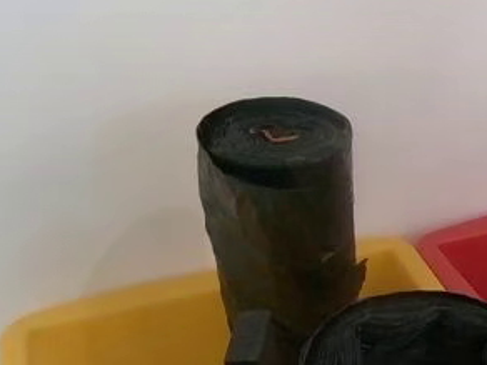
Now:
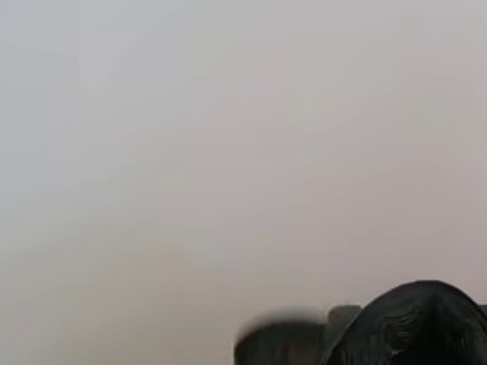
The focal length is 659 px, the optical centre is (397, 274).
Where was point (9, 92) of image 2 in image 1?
out of view
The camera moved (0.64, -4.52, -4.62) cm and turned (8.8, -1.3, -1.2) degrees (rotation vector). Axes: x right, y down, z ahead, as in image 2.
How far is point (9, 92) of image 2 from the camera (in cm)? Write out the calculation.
Same point in image 1: out of view, so can't triangulate
Estimated depth ≈ 25.0 cm
